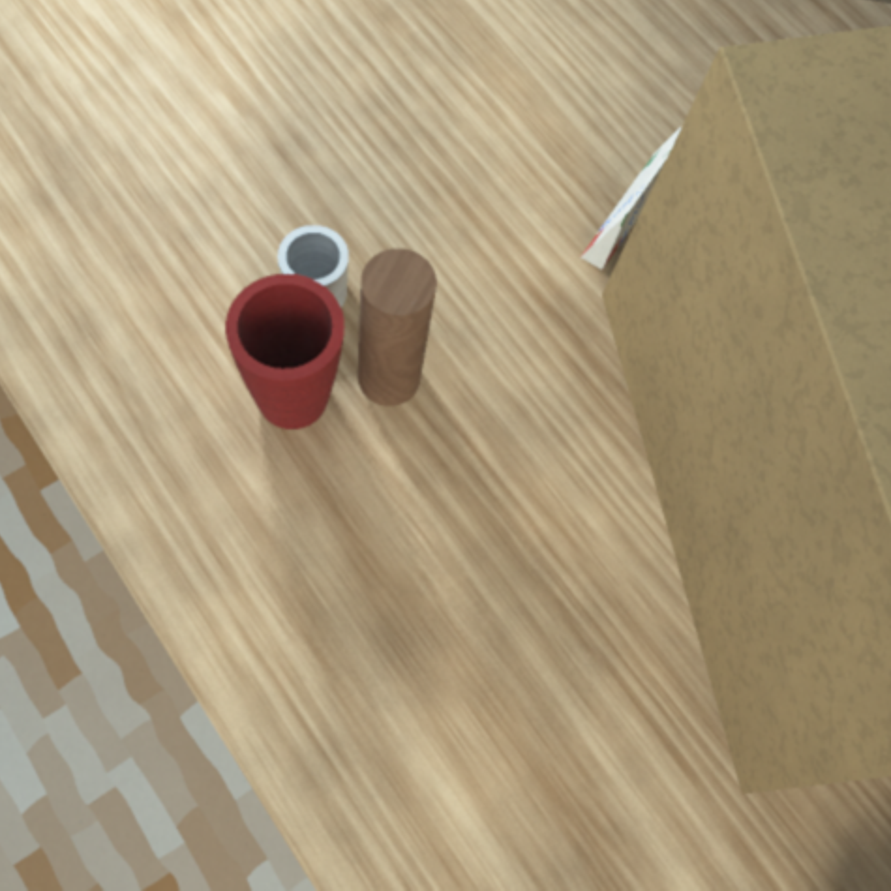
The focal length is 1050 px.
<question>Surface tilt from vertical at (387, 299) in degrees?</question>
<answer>~89°.</answer>
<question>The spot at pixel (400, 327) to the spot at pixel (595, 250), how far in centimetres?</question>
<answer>~13.9 centimetres.</answer>
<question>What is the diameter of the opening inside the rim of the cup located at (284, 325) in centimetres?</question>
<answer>~3.7 centimetres.</answer>
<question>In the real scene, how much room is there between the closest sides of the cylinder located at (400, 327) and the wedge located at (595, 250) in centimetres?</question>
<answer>~9.8 centimetres.</answer>
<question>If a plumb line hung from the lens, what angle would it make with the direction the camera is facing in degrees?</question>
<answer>~21°.</answer>
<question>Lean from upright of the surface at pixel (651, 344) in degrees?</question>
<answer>~0°.</answer>
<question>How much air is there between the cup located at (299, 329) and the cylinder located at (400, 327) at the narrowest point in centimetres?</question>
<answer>~0.7 centimetres.</answer>
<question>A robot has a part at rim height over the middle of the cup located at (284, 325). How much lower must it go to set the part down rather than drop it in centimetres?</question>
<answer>~6.6 centimetres.</answer>
